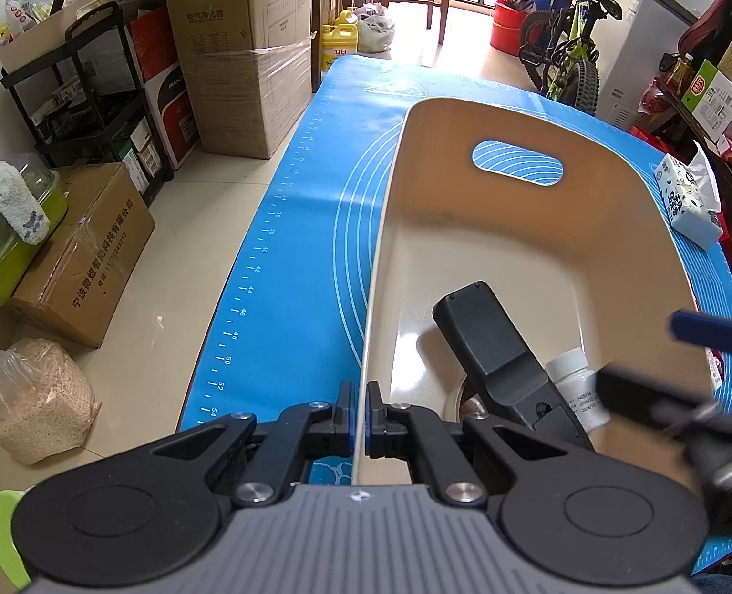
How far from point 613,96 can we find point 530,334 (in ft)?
4.97

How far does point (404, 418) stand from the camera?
0.10m

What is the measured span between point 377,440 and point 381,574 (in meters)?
0.05

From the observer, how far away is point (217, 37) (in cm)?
64.1

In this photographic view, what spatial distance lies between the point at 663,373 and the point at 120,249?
0.97 m

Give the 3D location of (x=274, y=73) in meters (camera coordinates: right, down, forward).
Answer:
(-0.248, -0.618, 0.816)

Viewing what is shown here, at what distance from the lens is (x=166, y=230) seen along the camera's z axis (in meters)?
0.84

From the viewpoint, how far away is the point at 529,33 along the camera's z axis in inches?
47.95

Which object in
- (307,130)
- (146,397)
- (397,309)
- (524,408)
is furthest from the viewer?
(146,397)

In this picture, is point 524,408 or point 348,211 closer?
point 524,408

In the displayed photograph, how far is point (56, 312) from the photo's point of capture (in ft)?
1.68

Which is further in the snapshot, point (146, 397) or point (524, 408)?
point (146, 397)

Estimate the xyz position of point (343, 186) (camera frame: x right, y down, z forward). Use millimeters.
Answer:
(-22, -107, 331)

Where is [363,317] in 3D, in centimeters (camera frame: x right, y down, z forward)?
(-0.2, 1.6, 26.4)

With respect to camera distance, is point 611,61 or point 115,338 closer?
point 115,338

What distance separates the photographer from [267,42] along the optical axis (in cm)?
70.3

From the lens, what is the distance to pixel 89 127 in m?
0.61

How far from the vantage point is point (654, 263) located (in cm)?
19.5

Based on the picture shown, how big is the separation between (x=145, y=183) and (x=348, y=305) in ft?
2.95

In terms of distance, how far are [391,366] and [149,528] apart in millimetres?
207

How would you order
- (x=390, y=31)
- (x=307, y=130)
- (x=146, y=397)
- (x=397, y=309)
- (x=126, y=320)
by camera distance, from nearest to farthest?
(x=397, y=309) < (x=307, y=130) < (x=146, y=397) < (x=126, y=320) < (x=390, y=31)

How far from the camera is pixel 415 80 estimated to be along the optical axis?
45.2 centimetres

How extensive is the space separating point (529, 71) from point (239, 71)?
4.564ft
